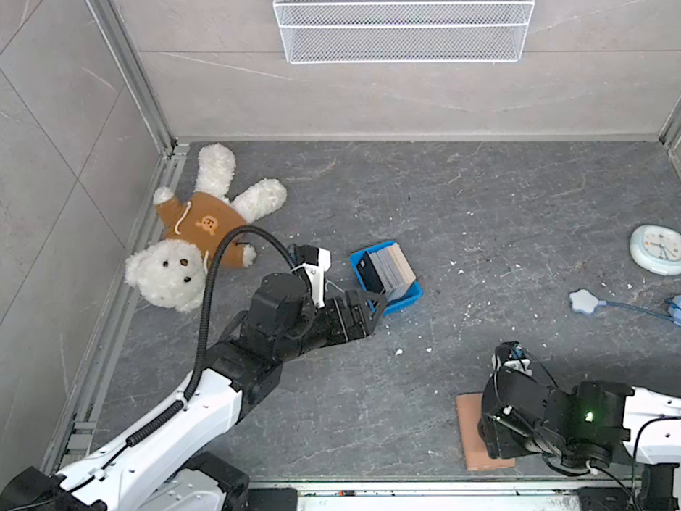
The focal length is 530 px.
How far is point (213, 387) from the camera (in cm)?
57.0
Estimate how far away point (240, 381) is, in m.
0.585
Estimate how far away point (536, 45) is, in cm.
107.1
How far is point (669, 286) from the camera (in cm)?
99.6
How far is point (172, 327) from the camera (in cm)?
94.2
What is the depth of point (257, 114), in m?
1.220
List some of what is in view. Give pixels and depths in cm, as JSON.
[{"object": "white round clock", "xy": [663, 251], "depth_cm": 100.5}, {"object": "white wire mesh basket", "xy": [376, 19], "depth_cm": 102.5}]
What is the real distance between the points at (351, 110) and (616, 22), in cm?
57.8
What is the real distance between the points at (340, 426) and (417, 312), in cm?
23.4
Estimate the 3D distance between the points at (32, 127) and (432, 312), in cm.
72.0
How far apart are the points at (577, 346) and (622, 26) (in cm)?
62.6
